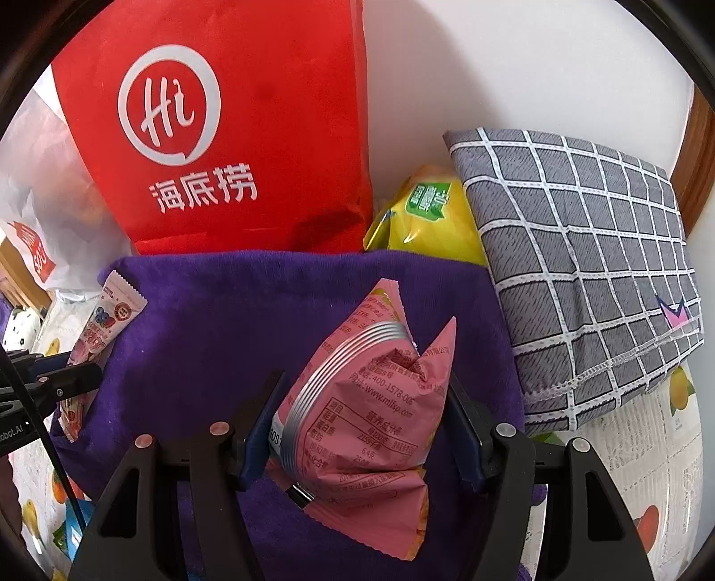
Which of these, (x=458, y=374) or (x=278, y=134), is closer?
(x=278, y=134)

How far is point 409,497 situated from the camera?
6.8 cm

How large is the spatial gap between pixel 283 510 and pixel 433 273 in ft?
0.544

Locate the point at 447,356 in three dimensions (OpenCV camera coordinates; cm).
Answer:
(2.8, 1.7, 8.7)

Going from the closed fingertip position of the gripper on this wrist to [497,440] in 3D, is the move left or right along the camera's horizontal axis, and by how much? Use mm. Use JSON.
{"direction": "right", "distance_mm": 38}

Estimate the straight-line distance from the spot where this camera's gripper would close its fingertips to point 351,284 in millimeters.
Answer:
73

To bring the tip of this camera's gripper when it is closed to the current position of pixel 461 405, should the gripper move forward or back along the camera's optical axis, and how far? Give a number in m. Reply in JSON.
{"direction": "back", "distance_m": 0.047}

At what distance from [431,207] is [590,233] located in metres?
0.138

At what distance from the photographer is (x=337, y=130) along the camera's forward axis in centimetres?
12.4

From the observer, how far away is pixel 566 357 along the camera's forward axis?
123mm

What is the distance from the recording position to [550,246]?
0.501 ft

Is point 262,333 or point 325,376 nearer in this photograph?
point 325,376

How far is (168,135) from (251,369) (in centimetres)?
16.1

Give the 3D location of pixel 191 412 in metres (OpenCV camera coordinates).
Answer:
(-0.115, 0.072, 0.147)

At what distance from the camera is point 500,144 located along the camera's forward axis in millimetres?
173

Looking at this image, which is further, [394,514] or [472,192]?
[472,192]

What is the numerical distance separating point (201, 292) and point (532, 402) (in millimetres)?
247

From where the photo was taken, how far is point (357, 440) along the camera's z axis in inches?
2.75

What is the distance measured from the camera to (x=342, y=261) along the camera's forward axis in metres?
0.177

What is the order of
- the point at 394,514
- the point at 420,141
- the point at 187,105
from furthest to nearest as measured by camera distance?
the point at 420,141 → the point at 187,105 → the point at 394,514

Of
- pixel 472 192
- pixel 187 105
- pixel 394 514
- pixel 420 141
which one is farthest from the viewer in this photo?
pixel 420 141

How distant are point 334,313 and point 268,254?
0.204 ft

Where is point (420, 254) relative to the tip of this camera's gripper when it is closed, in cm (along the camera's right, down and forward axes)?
(3.6, -6.9, 4.5)

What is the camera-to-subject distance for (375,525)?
0.067 metres

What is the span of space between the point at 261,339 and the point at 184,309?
0.274 ft

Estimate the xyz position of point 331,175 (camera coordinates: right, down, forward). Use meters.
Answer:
(-0.018, -0.074, 0.146)

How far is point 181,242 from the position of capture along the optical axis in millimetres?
188
